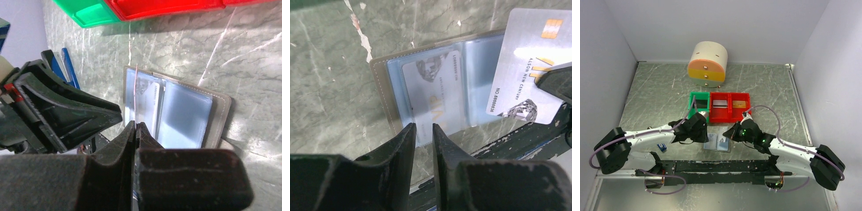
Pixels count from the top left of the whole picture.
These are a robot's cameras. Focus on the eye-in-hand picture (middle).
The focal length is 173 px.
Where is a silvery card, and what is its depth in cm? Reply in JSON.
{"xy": [527, 65], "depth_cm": 12.3}
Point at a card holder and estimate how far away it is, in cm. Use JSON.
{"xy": [384, 88], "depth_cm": 15.0}
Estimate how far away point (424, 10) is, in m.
0.140
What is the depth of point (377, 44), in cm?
13.6
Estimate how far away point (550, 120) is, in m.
0.140
